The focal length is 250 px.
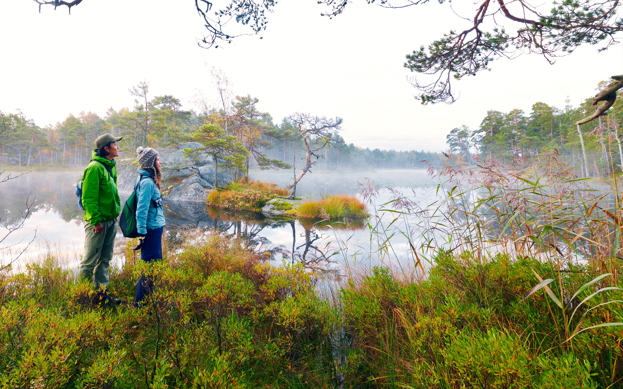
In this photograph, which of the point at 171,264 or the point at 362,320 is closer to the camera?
the point at 362,320

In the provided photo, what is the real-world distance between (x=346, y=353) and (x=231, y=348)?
3.20 feet

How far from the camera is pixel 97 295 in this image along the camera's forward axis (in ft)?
8.59

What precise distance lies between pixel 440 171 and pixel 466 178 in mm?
427

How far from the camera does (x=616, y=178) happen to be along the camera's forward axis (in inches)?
81.7

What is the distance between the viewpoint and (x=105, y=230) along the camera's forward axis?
2.94 metres

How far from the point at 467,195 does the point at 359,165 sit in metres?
60.9

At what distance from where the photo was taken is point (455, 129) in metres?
4.63

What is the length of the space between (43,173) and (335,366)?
172 ft

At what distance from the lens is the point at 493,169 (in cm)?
321

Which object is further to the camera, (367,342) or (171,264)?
(171,264)

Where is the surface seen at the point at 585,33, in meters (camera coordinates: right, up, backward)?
(4.07, 2.40, -3.75)

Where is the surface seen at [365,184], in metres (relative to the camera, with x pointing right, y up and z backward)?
(1.23, 0.22, -5.70)

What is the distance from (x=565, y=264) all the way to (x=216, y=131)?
1435 cm

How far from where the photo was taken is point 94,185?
278cm

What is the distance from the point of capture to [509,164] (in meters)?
3.26

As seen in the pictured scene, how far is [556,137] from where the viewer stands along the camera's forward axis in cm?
2262

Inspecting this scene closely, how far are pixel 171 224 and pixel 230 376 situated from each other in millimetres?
8911

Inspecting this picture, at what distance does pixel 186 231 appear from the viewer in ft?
24.1

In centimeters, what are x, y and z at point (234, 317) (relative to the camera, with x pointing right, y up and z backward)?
(-65, -103, -211)

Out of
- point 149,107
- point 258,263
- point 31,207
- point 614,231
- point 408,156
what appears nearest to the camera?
point 614,231

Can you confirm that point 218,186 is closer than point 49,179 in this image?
Yes

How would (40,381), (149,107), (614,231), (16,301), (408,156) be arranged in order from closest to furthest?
(40,381) → (614,231) → (16,301) → (149,107) → (408,156)
